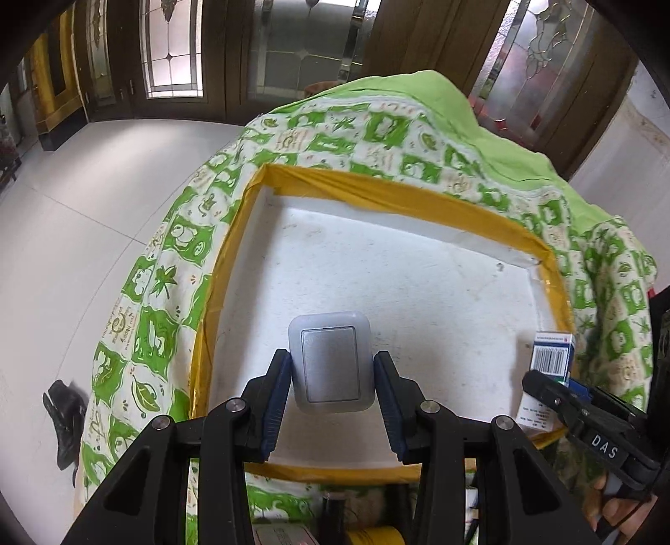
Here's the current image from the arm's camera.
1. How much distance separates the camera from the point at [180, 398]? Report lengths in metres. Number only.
0.116
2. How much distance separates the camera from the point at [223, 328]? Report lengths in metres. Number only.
0.133
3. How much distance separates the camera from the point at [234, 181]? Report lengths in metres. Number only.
0.206
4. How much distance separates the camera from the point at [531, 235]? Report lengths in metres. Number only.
0.195
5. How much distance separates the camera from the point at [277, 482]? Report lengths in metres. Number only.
0.118
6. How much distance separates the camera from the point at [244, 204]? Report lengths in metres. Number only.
0.146
